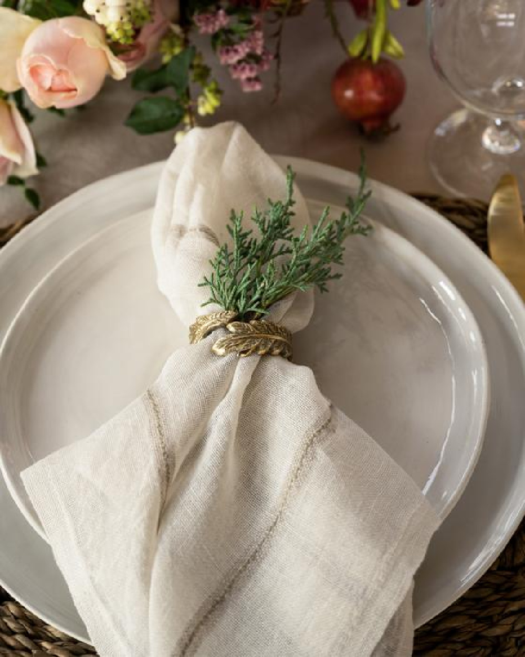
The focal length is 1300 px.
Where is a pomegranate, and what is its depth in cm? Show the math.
Position in the image: (368, 93)
Edge pixels: (352, 57), (388, 133)
Size in the image = √((388 - 352)² + (133 - 57)²) = 84 px
Actual size ≈ 5.6 cm
Distance from the camera = focal length · actual size / size in the image = 1300 · 5.6 / 84 = 86.7 cm
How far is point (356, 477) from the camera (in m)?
0.640
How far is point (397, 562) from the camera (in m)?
0.626
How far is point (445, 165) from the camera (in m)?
0.887
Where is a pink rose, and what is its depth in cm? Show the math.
Position in the image: (66, 62)
Edge pixels: (20, 80), (108, 48)
Size in the image = √((108 - 20)² + (80 - 48)²) = 94 px
Actual size ≈ 5.4 cm
Distance from the camera = focal length · actual size / size in the image = 1300 · 5.4 / 94 = 74.7 cm
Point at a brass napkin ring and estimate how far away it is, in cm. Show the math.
Position in the image: (243, 335)
Edge pixels: (190, 326), (290, 344)
Size in the image = √((290 - 190)² + (344 - 326)²) = 102 px
Actual size ≈ 5.3 cm
Distance from the camera = focal length · actual size / size in the image = 1300 · 5.3 / 102 = 67.5 cm
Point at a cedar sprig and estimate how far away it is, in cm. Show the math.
Position in the image: (281, 253)
Edge pixels: (203, 304), (369, 196)
Size in the image = √((369 - 203)² + (304 - 196)²) = 198 px
Actual size ≈ 10.7 cm
Distance from the camera = focal length · actual size / size in the image = 1300 · 10.7 / 198 = 70.3 cm
